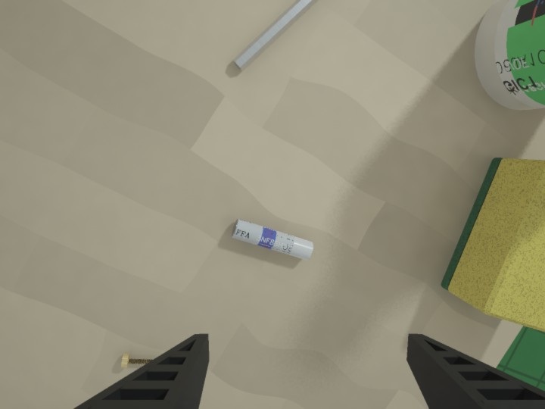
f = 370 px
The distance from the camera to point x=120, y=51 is 18 cm.
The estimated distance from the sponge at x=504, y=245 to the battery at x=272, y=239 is 12 cm.
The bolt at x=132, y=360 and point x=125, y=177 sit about 10 cm from each other.
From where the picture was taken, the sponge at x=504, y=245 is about 19 cm away.
